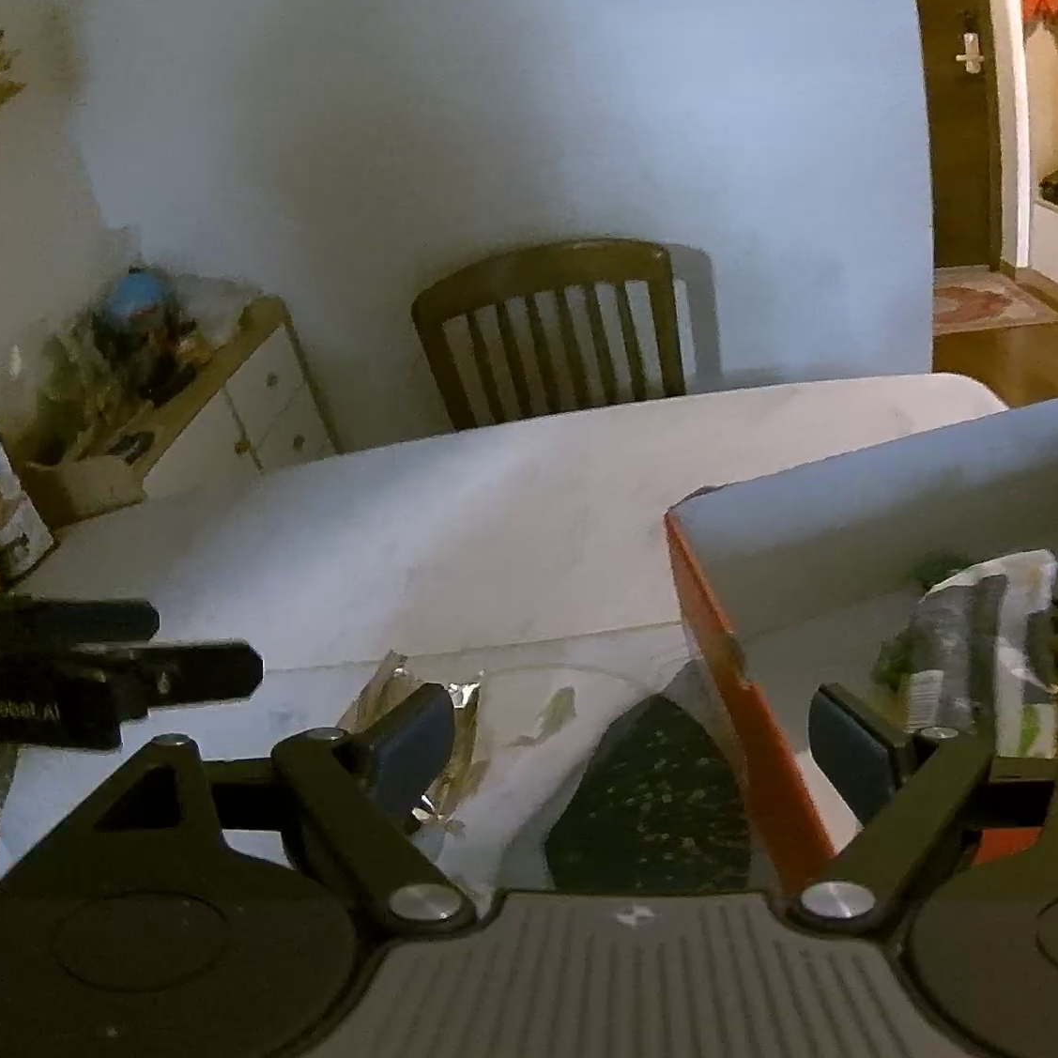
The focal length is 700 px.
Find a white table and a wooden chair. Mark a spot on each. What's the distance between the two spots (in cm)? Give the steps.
White table: at (451, 502), depth ≈ 60.0 cm
Wooden chair: at (565, 334), depth ≈ 123.6 cm
Difference in the image plane ≈ 33.0 cm
Depth difference = 123.6 - 60.0 = 63.6 cm
Straight-line distance = sqrt(difference in the image plane^2 + depth difference^2) = sqrt(33.0^2 + 63.6^2) = 71.7 cm
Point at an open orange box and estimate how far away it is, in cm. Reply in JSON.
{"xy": [733, 652], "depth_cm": 28.5}
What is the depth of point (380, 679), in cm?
39.7
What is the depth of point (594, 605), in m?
0.468
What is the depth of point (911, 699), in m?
0.295
